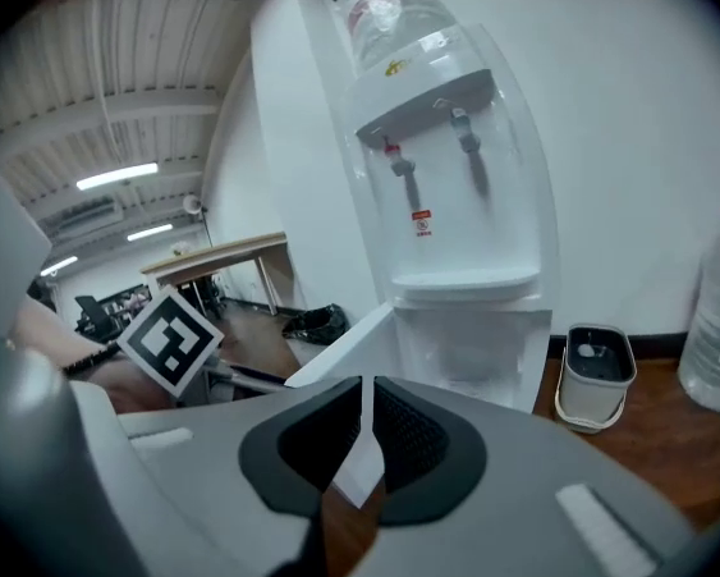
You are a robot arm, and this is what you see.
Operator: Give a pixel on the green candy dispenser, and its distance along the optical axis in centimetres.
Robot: Not in this picture
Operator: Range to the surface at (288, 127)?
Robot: 65.1 cm
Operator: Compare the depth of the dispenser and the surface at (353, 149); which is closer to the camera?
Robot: The dispenser
